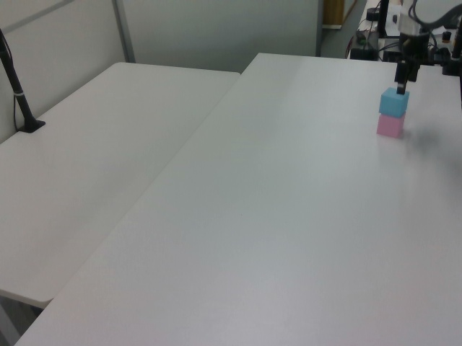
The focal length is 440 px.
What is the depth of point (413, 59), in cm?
119.8
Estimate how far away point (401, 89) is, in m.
1.225
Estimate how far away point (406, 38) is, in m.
1.162
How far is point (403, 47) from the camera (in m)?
1.181
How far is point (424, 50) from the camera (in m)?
1.171
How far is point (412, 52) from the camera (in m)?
1.173
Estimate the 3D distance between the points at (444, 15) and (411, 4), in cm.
14.9
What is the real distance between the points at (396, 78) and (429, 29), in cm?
14.3
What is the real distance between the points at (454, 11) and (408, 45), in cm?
20.4
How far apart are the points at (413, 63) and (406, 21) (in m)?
0.121
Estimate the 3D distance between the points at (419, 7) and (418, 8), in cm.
0.3
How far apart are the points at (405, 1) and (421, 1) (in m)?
0.138
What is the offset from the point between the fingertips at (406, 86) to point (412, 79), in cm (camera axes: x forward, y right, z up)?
2.3, 2.6, 2.6
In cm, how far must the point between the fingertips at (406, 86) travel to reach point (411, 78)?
4.3
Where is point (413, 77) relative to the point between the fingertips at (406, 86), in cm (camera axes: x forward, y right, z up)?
1.8, 2.6, 3.1
